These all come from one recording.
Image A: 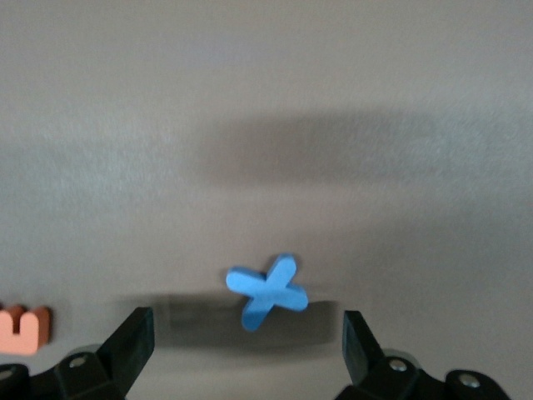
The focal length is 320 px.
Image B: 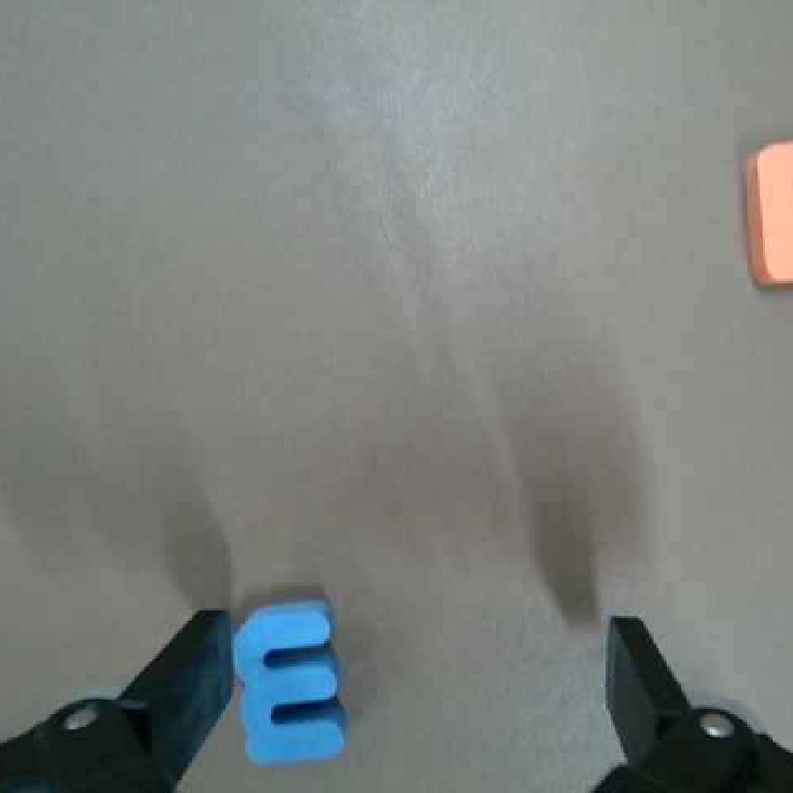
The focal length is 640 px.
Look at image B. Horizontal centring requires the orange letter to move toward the left.
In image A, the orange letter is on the left.
